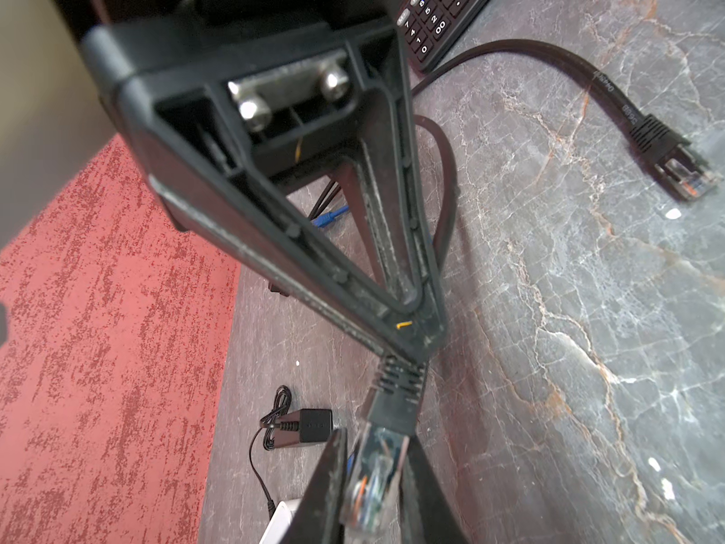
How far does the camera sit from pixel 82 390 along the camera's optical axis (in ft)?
1.546

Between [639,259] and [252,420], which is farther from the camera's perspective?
[252,420]

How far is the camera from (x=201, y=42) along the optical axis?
0.182 ft

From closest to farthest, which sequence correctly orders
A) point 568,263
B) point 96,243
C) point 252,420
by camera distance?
point 568,263 < point 252,420 < point 96,243

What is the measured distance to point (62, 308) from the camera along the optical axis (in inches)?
19.26

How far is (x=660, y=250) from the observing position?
0.443 feet

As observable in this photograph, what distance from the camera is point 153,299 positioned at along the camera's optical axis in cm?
57.0

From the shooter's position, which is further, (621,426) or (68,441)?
(68,441)

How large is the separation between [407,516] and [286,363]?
34.2cm

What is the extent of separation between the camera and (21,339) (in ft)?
1.478

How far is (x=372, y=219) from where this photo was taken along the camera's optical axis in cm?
9.6

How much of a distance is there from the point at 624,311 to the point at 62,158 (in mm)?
211

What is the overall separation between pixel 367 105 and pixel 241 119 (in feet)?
0.111

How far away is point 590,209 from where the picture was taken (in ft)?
0.532

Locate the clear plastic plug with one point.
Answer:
(372, 480)

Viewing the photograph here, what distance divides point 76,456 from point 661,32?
72.6cm

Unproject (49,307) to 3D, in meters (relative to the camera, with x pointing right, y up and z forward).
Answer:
(-0.472, -0.049, 0.480)

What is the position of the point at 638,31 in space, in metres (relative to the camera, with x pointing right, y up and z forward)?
(0.155, 0.126, 0.165)
